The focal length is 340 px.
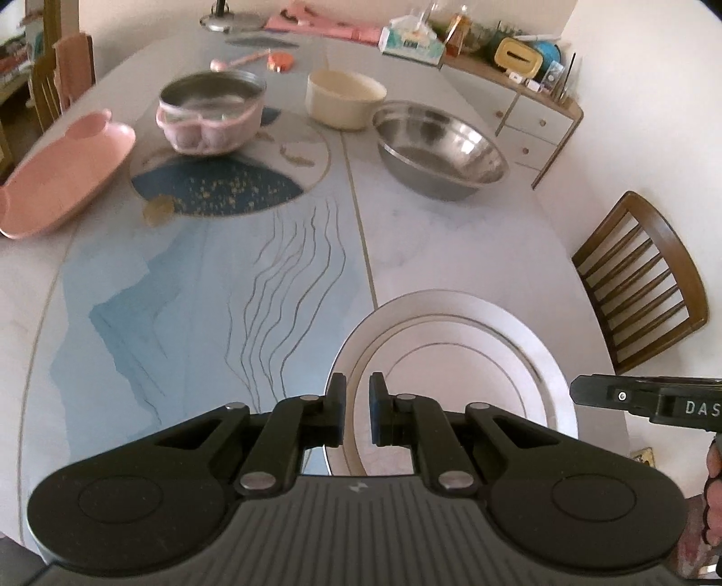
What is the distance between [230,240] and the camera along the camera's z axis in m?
0.284

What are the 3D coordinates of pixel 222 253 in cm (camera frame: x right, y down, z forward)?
(-11.7, -4.0, 27.4)

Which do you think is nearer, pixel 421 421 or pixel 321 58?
pixel 421 421

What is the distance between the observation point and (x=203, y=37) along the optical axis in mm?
616

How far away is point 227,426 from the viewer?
0.079 m

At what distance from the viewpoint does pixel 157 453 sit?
61 millimetres

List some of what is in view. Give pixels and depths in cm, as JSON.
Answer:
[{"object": "counter", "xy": [451, 252], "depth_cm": 34.3}]

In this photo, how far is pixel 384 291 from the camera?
0.961 feet

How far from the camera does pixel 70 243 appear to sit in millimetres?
236

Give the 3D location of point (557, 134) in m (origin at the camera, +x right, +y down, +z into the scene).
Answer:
(0.754, -0.627, 0.997)

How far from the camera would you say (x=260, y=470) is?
0.061m

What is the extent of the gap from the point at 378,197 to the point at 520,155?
3.370 feet

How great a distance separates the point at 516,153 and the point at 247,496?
133.3 centimetres

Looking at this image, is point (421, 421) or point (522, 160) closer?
point (421, 421)

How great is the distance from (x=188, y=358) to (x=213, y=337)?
0.025 m

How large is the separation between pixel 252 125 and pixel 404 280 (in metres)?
0.236

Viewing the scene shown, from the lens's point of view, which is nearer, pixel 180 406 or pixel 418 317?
pixel 180 406

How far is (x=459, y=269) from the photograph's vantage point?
332mm
